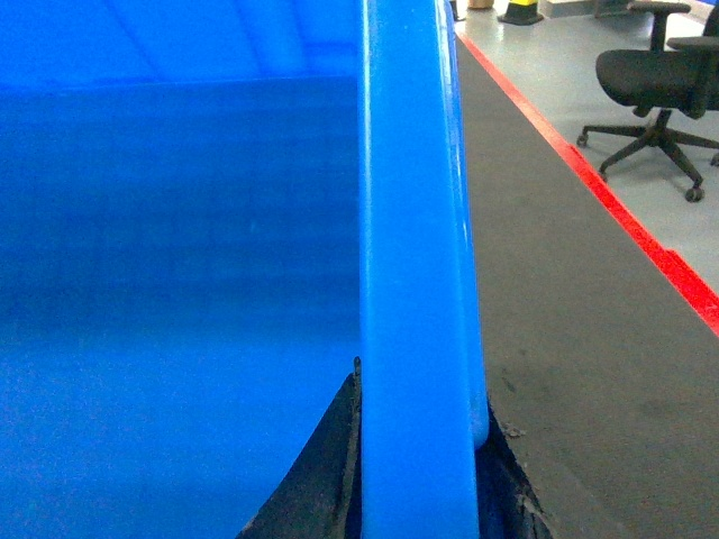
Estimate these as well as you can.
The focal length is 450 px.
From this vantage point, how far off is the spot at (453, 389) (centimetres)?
6.6 centimetres
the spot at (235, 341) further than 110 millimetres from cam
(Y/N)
Y
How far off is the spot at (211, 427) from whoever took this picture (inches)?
8.5 inches
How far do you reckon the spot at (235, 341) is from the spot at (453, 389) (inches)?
7.2 inches
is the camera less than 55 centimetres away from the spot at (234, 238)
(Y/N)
Y
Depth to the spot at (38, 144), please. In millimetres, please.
261 millimetres
